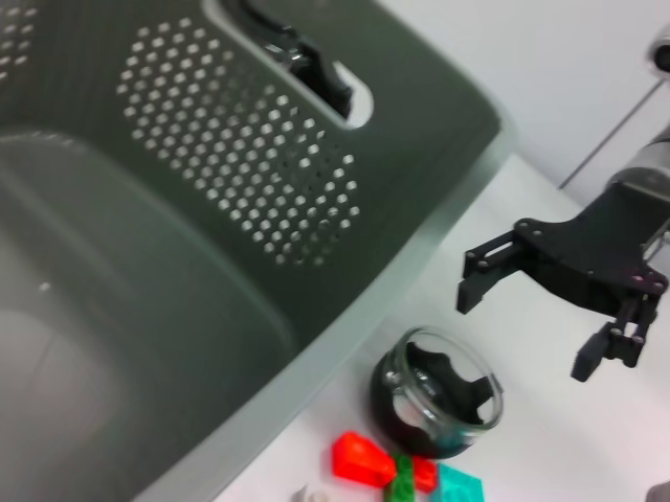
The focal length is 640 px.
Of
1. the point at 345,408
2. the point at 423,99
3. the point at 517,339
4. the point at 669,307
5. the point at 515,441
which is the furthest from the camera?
the point at 669,307

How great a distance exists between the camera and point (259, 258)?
40.2cm

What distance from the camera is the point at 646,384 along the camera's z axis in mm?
609

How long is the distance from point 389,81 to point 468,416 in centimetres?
21.3

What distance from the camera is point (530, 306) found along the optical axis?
0.60 m

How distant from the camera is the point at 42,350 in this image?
1.017 ft

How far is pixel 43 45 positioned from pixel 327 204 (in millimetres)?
185

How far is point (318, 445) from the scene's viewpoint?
14.27 inches

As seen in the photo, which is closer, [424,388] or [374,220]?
[374,220]

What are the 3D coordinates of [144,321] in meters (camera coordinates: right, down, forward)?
(-0.101, 0.036, 0.353)

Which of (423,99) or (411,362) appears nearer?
(423,99)

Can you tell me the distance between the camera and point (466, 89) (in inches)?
12.11

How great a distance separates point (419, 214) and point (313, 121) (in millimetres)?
85

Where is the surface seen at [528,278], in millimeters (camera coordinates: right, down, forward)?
(197, 23, 631)

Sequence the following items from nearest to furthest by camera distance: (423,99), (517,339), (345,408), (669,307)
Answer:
(423,99), (345,408), (517,339), (669,307)

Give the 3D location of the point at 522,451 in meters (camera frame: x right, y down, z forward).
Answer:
(0.136, 0.137, 0.450)

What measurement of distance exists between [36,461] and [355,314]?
0.546ft

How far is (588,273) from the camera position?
0.35 m

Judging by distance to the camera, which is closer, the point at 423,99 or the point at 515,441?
the point at 423,99

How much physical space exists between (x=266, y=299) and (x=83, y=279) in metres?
0.11

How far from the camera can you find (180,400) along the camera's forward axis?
0.33 metres

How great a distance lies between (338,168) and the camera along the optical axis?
358 millimetres

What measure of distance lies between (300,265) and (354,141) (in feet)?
0.28
